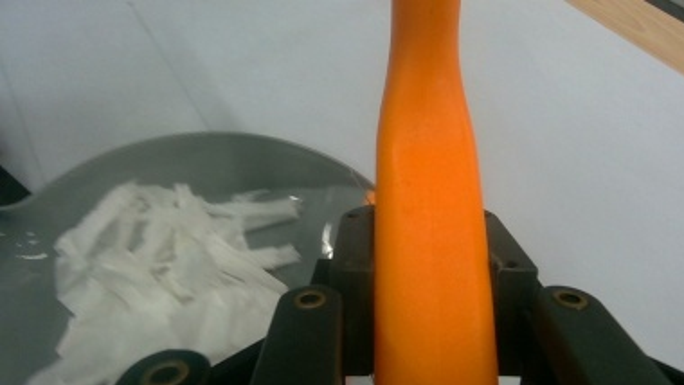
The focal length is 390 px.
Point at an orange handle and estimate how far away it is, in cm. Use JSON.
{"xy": [436, 367], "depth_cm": 7.0}
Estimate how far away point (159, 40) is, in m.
0.279
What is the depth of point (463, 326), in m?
0.072
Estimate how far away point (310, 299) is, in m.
0.074
